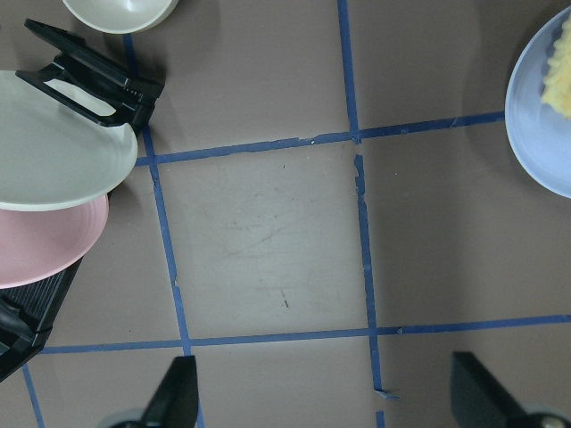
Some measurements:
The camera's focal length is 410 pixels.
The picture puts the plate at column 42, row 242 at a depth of 0.433 m.
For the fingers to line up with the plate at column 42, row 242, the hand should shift 0.272 m left.
